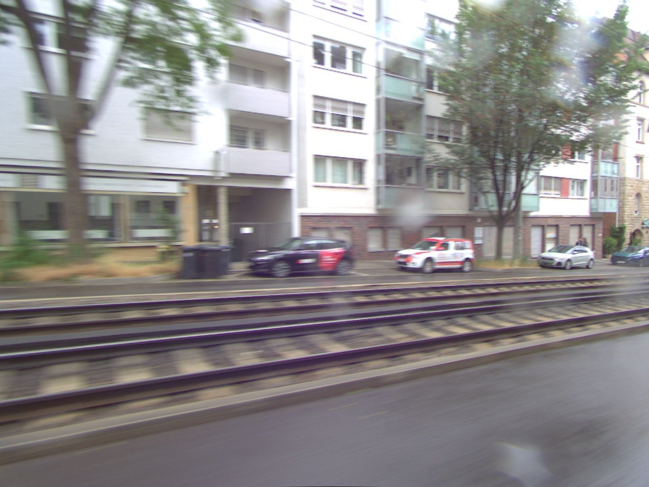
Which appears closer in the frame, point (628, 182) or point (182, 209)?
point (182, 209)

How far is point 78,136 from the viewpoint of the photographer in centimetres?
1151

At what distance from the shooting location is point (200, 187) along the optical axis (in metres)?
22.1

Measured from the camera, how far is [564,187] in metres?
31.4

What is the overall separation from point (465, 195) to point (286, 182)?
41.4ft

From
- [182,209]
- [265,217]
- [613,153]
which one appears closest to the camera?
[182,209]

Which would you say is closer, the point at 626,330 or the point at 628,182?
the point at 626,330

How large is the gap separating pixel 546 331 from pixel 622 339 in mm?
1106

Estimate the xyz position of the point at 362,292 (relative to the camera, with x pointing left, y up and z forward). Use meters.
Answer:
(-1.01, -1.26, 10.53)

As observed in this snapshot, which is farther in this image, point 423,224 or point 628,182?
point 628,182

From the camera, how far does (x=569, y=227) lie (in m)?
32.2

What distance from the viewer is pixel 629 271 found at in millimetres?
18044

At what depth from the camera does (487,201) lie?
21.9 metres

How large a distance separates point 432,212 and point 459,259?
567cm

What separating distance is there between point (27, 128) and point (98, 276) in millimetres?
6733

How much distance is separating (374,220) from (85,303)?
16.6 m

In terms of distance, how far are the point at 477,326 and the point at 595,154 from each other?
32.8m

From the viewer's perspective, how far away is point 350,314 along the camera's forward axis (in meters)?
7.42

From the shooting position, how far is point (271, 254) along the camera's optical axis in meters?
14.3

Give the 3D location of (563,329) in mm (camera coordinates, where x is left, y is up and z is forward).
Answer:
(-3741, -1298, 6167)

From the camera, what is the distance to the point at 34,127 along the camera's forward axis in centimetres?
1437

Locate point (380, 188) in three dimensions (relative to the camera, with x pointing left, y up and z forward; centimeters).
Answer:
(-301, 283, 2152)

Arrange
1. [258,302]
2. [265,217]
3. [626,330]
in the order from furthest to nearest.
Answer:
[265,217] → [258,302] → [626,330]
